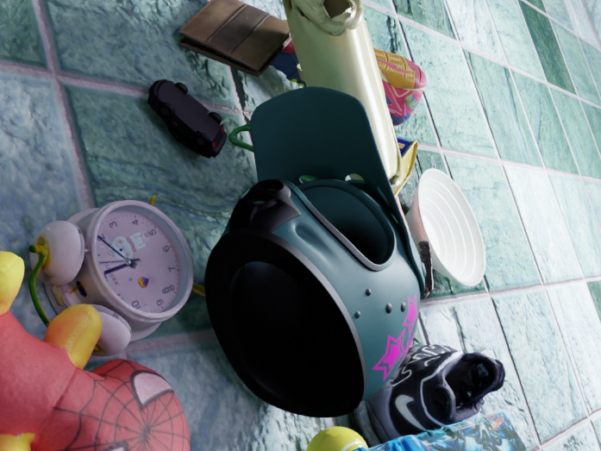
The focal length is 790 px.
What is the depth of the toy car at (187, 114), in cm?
79.0
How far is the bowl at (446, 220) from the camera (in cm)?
112.3
